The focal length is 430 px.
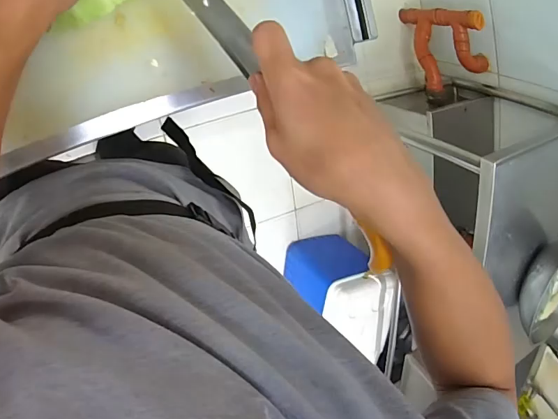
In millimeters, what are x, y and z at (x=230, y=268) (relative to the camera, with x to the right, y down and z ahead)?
(-35, 43, 307)

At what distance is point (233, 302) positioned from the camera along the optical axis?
0.262m

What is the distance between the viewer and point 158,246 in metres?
0.299

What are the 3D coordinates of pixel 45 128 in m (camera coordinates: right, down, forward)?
(-0.200, -0.077, 0.335)

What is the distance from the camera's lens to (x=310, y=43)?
45.1 cm

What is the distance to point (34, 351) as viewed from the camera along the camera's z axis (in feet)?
0.610

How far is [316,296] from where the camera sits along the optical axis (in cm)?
142.7

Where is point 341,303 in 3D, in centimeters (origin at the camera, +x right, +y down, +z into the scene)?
(22.0, 30.3, 141.1)

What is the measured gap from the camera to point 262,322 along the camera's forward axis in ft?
0.802

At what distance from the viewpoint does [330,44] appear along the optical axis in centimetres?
47.5

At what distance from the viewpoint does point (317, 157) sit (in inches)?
9.45

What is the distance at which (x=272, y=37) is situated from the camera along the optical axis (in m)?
0.251
